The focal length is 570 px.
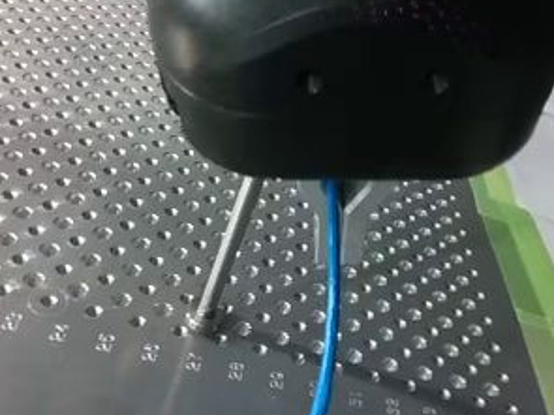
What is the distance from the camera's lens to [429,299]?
343 millimetres

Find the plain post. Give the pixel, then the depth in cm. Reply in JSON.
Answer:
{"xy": [228, 250], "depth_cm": 24.7}

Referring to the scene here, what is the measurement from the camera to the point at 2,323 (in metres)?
0.248

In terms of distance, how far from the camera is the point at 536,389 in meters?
0.315

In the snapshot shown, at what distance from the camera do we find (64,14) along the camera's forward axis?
458 mm

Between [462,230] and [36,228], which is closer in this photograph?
[36,228]

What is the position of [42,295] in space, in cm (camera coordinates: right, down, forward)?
(-10.7, 4.0, 26.4)

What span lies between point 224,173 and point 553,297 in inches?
9.37

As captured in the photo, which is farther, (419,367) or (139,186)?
(139,186)

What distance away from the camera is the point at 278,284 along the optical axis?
31.4 centimetres

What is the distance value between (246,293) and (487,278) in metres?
0.173

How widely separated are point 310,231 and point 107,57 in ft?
0.682

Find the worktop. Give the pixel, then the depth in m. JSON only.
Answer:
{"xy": [6, 119], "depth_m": 0.346}

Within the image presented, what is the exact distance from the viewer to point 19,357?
0.239 meters

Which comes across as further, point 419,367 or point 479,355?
point 479,355

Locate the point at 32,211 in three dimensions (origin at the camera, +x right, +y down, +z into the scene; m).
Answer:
(-0.126, 0.002, 0.300)

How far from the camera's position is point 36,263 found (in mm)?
276

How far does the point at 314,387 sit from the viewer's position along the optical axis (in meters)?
0.271

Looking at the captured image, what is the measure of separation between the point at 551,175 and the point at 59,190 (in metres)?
0.439
